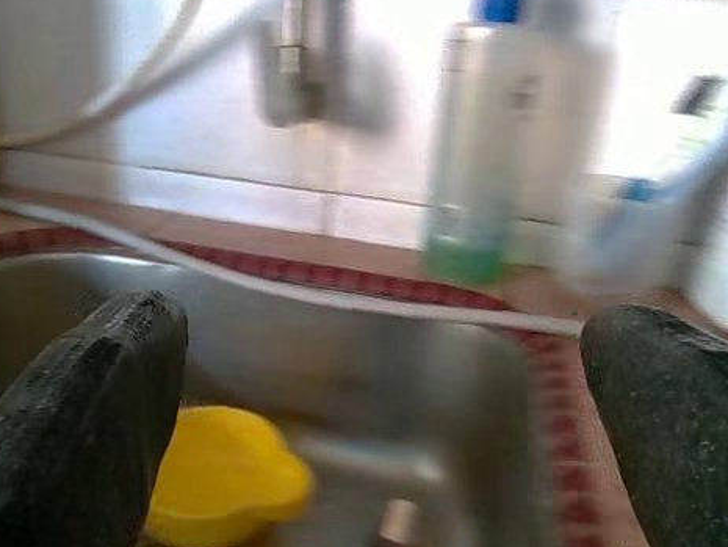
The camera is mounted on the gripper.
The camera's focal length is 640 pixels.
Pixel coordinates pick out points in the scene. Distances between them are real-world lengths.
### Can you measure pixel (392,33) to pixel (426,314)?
My estimate is 0.213 m.

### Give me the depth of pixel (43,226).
Pixel (43,226) sits about 0.492 m away.

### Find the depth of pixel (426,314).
It's about 0.426 m away.

